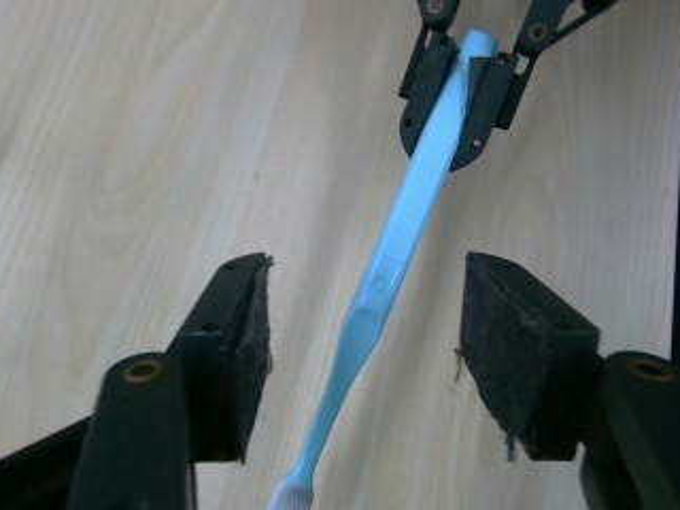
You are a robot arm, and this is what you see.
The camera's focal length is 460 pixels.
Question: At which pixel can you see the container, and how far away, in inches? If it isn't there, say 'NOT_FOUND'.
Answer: NOT_FOUND

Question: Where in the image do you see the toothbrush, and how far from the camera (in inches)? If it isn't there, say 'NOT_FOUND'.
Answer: (400, 243), 5.6 in

